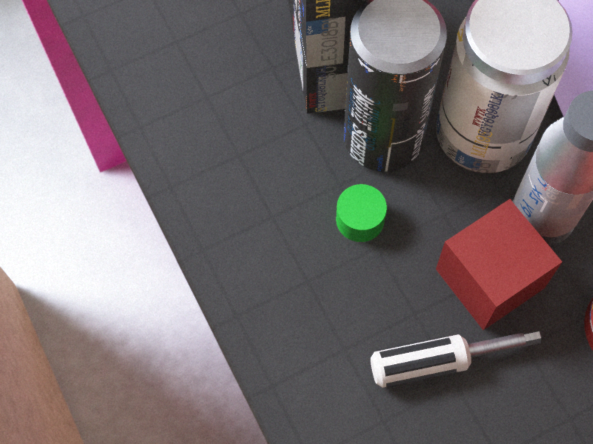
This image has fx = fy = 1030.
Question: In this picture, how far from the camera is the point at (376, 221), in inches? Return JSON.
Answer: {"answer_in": 25.3}

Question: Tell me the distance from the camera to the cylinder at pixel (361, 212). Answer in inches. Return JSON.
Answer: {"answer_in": 25.4}

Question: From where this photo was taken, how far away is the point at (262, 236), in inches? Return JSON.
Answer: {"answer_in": 26.1}

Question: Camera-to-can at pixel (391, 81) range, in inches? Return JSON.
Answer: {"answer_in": 22.3}

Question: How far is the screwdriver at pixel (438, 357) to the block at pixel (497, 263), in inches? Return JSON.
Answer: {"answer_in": 2.6}

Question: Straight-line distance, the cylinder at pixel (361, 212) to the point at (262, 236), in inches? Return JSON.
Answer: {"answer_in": 2.6}

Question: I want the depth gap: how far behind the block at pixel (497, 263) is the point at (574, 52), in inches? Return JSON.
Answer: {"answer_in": 3.7}

